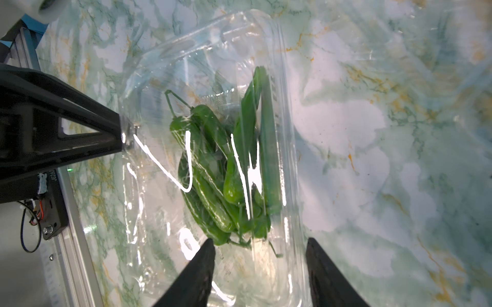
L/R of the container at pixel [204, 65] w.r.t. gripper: Left
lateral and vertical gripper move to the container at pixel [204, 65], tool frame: 2.1 inches left, then 3.2 inches up
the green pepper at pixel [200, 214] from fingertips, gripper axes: 1.8 inches left, then 1.0 inches down, then 1.8 inches forward
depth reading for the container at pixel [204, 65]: 7.1 inches
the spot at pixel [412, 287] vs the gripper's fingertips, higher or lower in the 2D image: Lower
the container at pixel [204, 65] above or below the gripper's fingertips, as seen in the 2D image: Above
